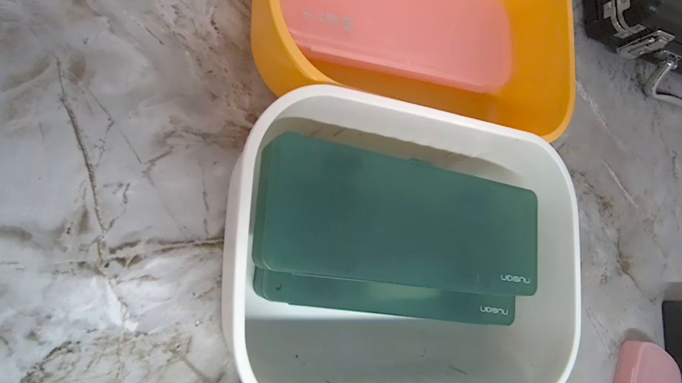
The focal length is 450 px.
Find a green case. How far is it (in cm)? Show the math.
Pixel: (360, 215)
Opposite edges: (391, 283), (405, 159)
Size in pixels = √((405 - 391)² + (283 - 159)²) = 125 px
Real size ≈ 6.8 cm
Distance = focal length × real size / size in pixels = 450 × 6.8 / 125 = 24.5 cm
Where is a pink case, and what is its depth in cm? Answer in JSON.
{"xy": [378, 15], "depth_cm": 31.0}
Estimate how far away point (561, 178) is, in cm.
31.1
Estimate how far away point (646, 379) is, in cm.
41.5
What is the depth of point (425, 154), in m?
0.296
